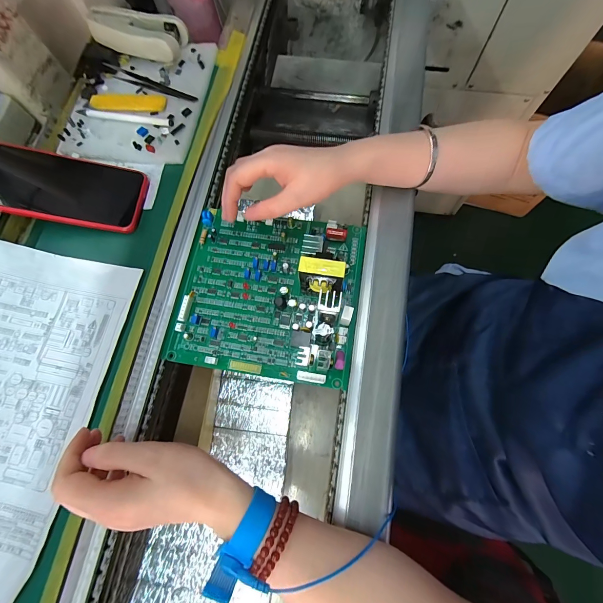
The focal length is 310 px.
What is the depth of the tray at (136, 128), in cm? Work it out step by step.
Opposite edges: (57, 150), (216, 45)
True size across the view ≈ 23.7 cm
Size in the image = sqrt((216 - 57)^2 + (150 - 45)^2) = 191 px
Depth = focal length * true size / size in the image = 310 * 23.7 / 191 = 38.5 cm
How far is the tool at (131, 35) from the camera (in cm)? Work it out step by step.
Opposite edges: (88, 27), (187, 43)
True size across the view ≈ 12.8 cm
Size in the image = sqrt((187 - 88)^2 + (43 - 27)^2) = 100 px
Depth = focal length * true size / size in the image = 310 * 12.8 / 100 = 39.7 cm
